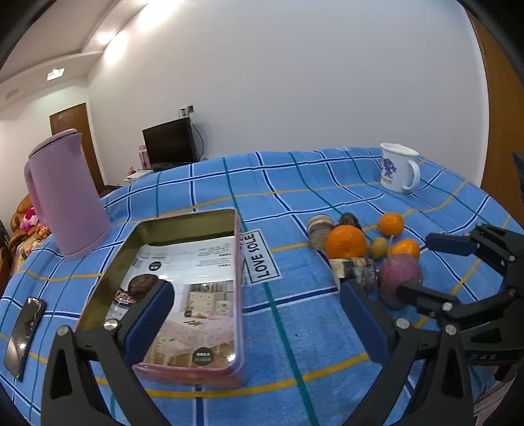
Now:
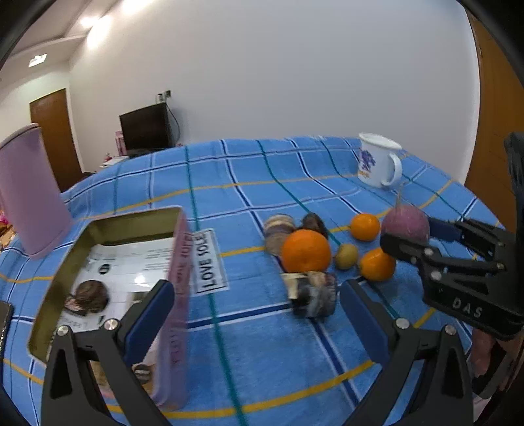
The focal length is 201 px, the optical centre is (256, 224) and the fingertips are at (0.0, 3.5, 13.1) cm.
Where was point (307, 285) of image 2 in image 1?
[352, 267]
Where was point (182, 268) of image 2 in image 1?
[240, 262]
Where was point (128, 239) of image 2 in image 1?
[176, 239]
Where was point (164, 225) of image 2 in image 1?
[216, 226]
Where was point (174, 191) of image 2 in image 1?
[217, 198]
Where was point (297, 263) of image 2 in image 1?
[340, 252]
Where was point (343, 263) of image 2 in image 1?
[376, 253]
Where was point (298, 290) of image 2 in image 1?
[345, 270]
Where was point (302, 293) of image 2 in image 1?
[348, 273]
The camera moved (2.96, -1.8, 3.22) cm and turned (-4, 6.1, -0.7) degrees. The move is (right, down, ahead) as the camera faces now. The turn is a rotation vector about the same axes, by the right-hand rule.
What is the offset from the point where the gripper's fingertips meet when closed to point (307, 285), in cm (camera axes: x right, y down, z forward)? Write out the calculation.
In image 1: (352, 267)
Lens distortion: noticeable, but triangulation still works here
Corrected for the turn = (352, 267) rotated by (4, -6.1, 0.7) degrees = (326, 252)
Parallax in y = 252 - 285 = -33 px
Pixels from centre = 252 - 224 = 28 px
Depth = (focal length * move down - pixels from centre * move ahead) / parallax = (201 * (-1.8) - 28 * 3.22) / (-33) = (-361.8 - 90.16) / (-33) = -451.96 / (-33) = 13.7 cm
Right of the camera ≈ 3.7 cm
Down from the camera ≈ 4.4 cm
From the fingertips = (right, down, depth) - fingertips = (3.7, 4.4, 13.7) - (0.0, 3.5, 13.1) = (3.7, 0.9, 0.6) cm
If I closed now, would that point be between the fingertips? maybe
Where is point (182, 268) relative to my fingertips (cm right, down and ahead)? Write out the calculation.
In image 1: (240, 262)
Lens distortion: too large to triangulate
Depth ≈ 17.3 cm
Right of the camera ≈ -6.8 cm
Down from the camera ≈ 4.1 cm
From the fingertips = (right, down, depth) - fingertips = (-6.8, 4.1, 17.3) - (0.0, 3.5, 13.1) = (-6.8, 0.6, 4.2) cm
If I closed now, would that point be between the fingertips? no
